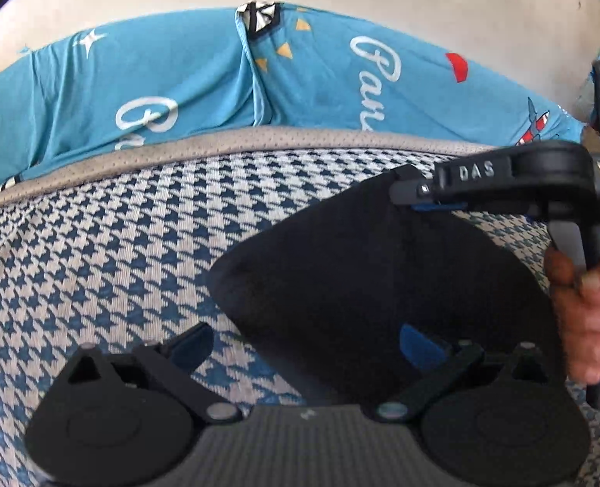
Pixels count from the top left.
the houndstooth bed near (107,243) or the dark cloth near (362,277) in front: dark cloth
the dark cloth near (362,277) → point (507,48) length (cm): 74.7
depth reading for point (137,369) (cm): 7.5
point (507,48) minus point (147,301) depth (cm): 27.5
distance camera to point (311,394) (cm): 12.8
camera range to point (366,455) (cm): 4.3
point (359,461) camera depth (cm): 4.2
